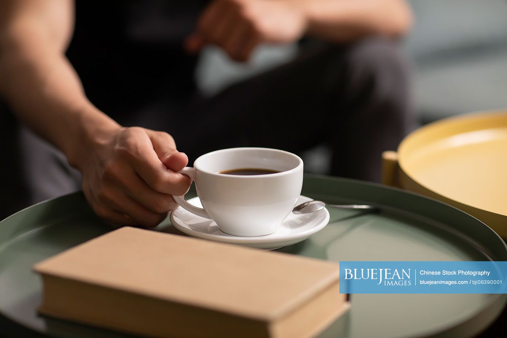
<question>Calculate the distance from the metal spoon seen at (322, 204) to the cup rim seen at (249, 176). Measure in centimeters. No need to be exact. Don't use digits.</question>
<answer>Nine centimetres.</answer>
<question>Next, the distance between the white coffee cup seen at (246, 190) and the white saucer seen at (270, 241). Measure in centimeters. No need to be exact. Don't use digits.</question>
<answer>Five centimetres.</answer>
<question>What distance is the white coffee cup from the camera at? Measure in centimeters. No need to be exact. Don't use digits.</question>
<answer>Sixty-seven centimetres.</answer>
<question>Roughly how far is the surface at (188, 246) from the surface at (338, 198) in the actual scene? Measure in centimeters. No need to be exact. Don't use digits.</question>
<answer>Twenty-six centimetres.</answer>
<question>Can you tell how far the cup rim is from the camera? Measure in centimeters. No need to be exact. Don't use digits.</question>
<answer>Sixty-seven centimetres.</answer>
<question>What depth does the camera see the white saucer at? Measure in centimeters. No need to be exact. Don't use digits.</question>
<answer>Sixty-six centimetres.</answer>
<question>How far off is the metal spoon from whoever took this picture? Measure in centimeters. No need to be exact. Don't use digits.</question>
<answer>Seventy-three centimetres.</answer>
